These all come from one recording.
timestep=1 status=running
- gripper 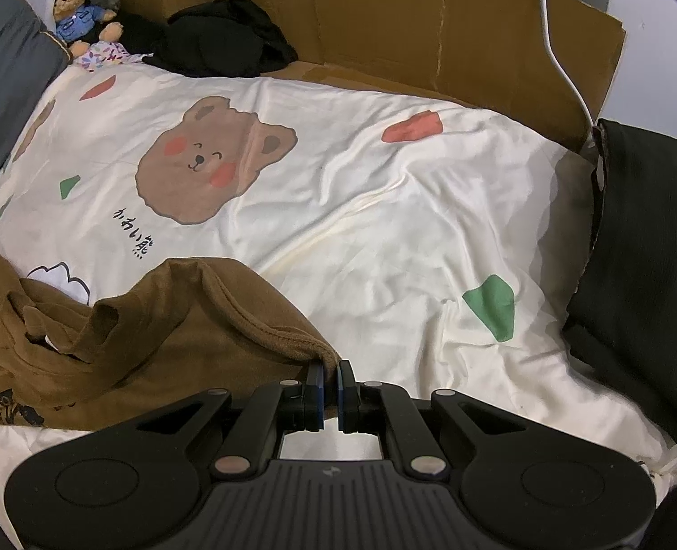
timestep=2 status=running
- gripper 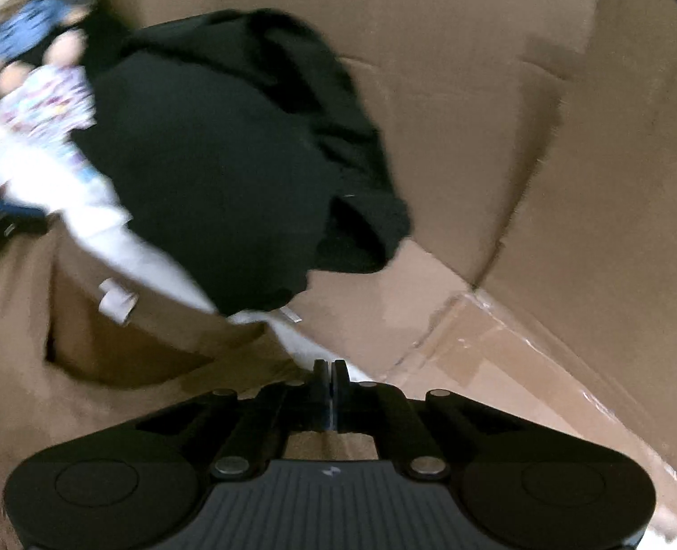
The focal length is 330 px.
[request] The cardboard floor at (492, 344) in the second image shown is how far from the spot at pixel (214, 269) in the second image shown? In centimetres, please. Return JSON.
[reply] {"estimate_cm": 17.8}
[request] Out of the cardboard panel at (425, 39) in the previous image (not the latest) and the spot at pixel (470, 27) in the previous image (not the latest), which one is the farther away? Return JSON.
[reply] {"estimate": "cardboard panel at (425, 39) in the previous image (not the latest)"}
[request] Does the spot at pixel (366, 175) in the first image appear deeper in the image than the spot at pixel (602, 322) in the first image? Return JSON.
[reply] {"estimate": true}
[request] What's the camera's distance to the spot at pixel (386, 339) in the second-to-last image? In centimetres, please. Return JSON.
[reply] {"estimate_cm": 24.5}
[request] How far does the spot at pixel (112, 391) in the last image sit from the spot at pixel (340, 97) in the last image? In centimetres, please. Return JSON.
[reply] {"estimate_cm": 21.7}
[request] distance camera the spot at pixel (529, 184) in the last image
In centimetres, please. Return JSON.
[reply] {"estimate_cm": 14.6}
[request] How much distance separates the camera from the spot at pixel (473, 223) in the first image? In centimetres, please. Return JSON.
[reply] {"estimate_cm": 29.0}
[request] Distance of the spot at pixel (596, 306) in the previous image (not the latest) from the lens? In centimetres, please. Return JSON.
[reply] {"estimate_cm": 19.3}
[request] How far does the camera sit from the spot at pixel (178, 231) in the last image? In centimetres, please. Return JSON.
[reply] {"estimate_cm": 18.0}
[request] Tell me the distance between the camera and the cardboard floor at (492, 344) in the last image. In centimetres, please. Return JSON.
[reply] {"estimate_cm": 19.9}
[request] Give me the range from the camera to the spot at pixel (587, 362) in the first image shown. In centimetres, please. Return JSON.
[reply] {"estimate_cm": 20.1}
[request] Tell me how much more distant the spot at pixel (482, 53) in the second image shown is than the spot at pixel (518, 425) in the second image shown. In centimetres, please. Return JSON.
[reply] {"estimate_cm": 5.9}
